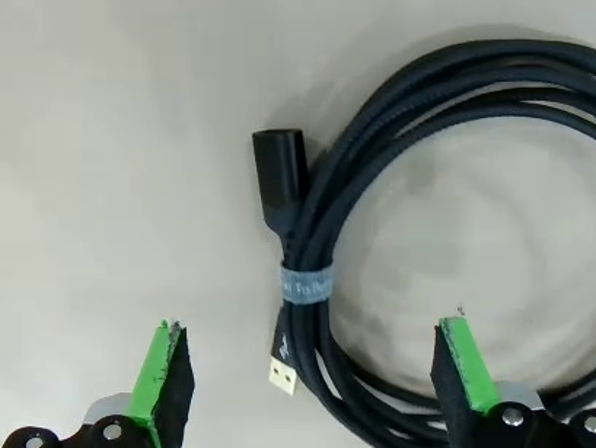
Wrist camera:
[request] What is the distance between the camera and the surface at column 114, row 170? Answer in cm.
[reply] 18.9 cm.
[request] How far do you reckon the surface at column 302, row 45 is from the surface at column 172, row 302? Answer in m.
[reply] Roughly 0.112 m.
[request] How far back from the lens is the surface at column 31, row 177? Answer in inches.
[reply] Roughly 7.8 in.
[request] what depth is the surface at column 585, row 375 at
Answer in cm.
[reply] Close to 18.1 cm.
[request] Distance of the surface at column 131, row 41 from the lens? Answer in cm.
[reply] Roughly 16.8 cm.
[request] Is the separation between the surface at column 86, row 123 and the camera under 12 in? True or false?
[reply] True.
